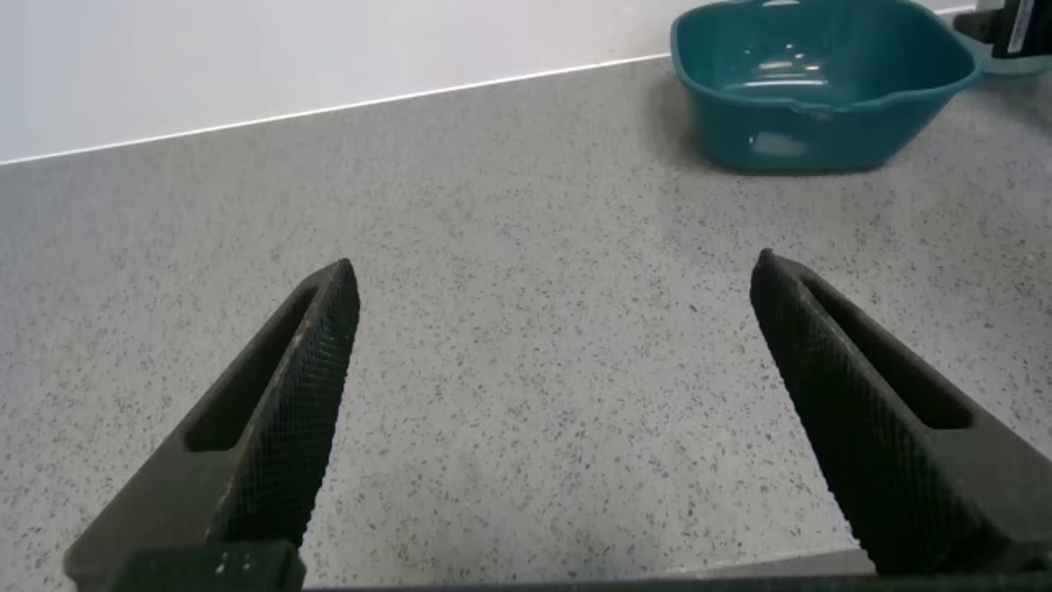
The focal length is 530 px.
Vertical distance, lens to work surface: 266 millimeters.
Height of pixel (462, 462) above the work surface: 0 millimeters.
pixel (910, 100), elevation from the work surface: 73 millimeters.
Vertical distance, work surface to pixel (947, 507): 194 millimeters.
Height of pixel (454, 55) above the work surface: 46 millimeters.
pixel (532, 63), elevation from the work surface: 23 millimeters.
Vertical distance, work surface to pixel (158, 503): 205 millimeters.
